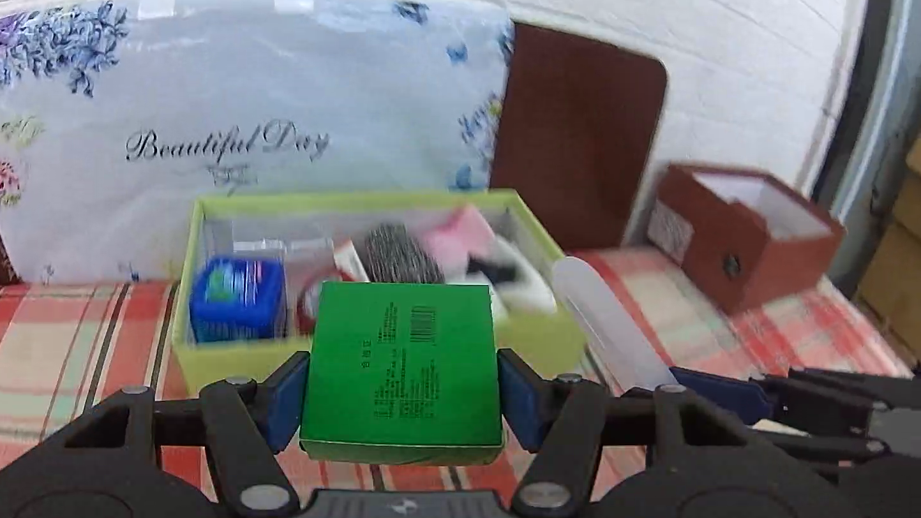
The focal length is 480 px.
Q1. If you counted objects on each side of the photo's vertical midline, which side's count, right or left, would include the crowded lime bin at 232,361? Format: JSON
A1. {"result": "left"}

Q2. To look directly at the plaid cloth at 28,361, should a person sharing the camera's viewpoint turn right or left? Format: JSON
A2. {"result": "left"}

